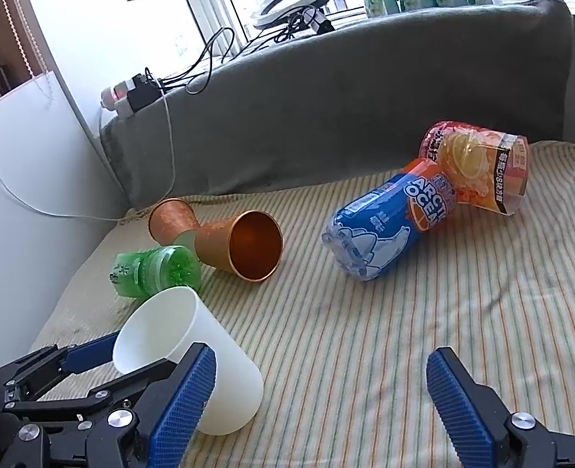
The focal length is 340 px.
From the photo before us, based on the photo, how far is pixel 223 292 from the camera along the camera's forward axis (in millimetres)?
373

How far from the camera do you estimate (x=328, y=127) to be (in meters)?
0.49

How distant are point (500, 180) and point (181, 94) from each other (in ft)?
1.61

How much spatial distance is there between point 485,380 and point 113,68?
94.2 cm

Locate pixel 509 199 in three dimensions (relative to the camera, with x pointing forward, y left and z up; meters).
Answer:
(0.266, -0.201, 0.035)

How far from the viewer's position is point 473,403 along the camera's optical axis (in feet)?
0.23

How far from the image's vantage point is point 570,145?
32.7cm

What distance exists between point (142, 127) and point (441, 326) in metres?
0.60

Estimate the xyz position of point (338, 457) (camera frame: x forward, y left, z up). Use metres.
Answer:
(0.183, -0.030, -0.142)

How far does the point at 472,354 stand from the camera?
7.94 inches

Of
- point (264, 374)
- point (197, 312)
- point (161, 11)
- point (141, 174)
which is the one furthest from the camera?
point (161, 11)

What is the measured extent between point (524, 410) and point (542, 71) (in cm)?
41.9

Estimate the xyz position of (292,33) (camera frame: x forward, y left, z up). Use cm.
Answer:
(50.4, -0.1, 33.5)

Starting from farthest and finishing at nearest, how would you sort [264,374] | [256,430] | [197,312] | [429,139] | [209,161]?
[209,161] → [429,139] → [264,374] → [256,430] → [197,312]

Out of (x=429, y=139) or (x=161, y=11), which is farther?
(x=161, y=11)

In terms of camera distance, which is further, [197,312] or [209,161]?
[209,161]

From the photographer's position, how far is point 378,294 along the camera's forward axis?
0.937ft

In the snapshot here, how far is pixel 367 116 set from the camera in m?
0.47

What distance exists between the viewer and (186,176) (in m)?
0.63

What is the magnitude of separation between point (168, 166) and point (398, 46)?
0.45 metres

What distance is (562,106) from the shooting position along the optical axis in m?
0.34

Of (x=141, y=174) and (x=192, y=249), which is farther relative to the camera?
(x=141, y=174)

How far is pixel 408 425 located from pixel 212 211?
438 mm
